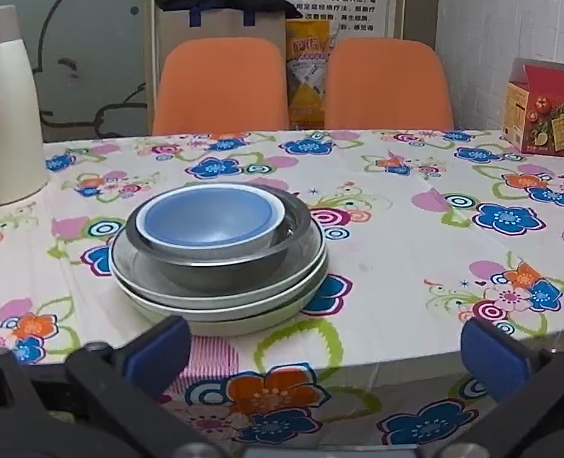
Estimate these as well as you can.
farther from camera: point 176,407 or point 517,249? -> point 517,249
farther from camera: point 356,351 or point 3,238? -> point 3,238
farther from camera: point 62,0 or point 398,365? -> point 62,0
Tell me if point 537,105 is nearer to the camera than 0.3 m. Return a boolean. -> false
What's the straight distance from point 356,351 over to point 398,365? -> 0.032 m
